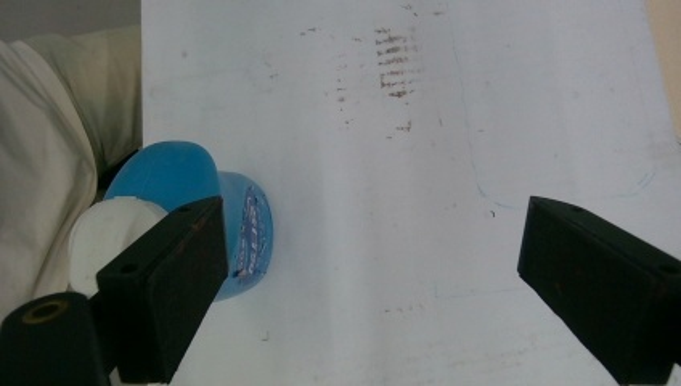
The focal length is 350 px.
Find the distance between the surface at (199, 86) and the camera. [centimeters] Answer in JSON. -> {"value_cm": 32.6}
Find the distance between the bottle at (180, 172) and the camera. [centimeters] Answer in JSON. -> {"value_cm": 16.0}
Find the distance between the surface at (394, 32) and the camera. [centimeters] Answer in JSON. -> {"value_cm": 33.9}
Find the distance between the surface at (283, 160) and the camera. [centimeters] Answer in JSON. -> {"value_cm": 31.9}
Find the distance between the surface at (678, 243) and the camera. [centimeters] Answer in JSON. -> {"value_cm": 32.1}
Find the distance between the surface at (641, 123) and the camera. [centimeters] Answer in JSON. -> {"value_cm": 33.6}
